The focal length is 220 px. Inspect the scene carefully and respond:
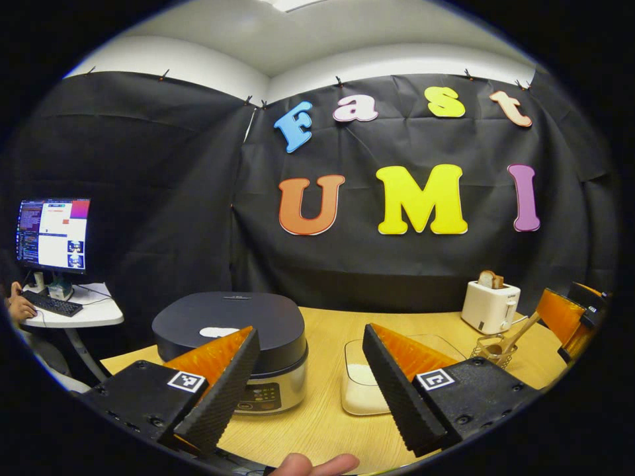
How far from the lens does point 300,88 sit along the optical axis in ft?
4.055

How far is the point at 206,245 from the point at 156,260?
10.33 inches

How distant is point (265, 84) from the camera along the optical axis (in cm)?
141.2

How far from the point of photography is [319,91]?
878 millimetres

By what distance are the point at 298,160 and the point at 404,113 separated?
1.776ft

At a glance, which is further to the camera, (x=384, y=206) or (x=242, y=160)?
(x=242, y=160)

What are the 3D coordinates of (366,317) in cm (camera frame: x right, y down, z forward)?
(17.7, 32.4, 69.9)

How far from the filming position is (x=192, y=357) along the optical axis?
86mm

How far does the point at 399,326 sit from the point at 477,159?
2.360 ft

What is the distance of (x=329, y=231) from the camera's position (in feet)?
2.693

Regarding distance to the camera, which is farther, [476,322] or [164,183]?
[164,183]

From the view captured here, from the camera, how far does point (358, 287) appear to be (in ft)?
2.487

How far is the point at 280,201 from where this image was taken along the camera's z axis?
933 millimetres

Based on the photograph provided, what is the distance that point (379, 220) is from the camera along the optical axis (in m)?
0.739

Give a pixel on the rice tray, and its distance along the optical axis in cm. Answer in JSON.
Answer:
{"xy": [363, 390], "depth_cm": 27.1}

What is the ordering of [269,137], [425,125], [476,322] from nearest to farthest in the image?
[476,322]
[425,125]
[269,137]

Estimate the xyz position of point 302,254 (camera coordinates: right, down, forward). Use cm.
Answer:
(-6.1, 7.5, 85.3)

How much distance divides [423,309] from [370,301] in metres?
0.209
